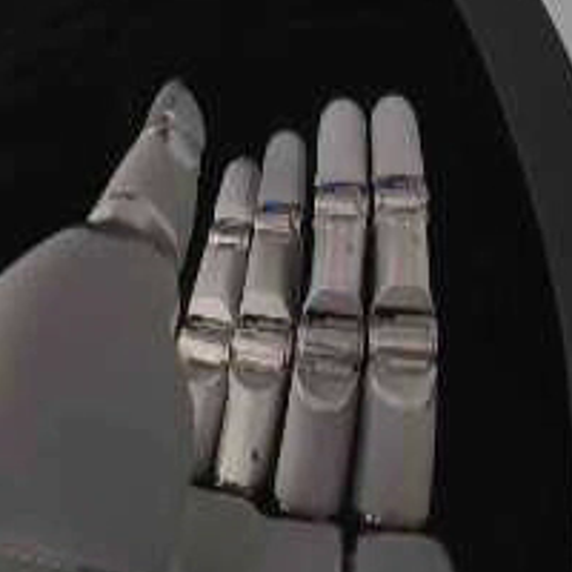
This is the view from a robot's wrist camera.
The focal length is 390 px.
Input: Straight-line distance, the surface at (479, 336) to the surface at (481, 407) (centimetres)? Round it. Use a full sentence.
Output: The segment joining the surface at (479, 336) and the surface at (481, 407) has a length of 8 cm.
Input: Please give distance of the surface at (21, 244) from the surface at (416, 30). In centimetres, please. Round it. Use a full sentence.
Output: Measured in 3D, the distance from the surface at (21, 244) to the surface at (416, 30) is 78 cm.
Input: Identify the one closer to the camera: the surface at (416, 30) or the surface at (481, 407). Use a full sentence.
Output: Of the surface at (416, 30) and the surface at (481, 407), nearest the camera position is the surface at (481, 407).
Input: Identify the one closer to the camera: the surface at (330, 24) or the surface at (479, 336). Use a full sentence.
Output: Checking the surface at (330, 24) against the surface at (479, 336), the one with less depth is the surface at (479, 336).
